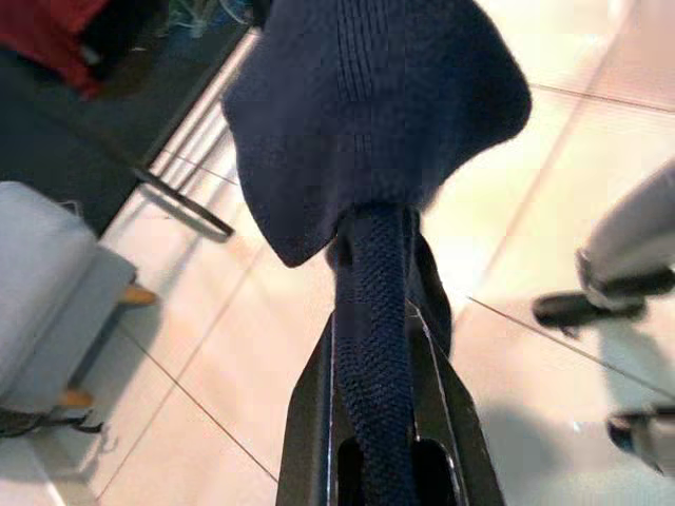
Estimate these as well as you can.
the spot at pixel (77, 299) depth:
993 mm
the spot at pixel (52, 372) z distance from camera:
1005 mm
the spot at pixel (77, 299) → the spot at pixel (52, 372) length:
186 mm
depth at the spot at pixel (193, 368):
1083 mm
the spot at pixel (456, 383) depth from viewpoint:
75 mm
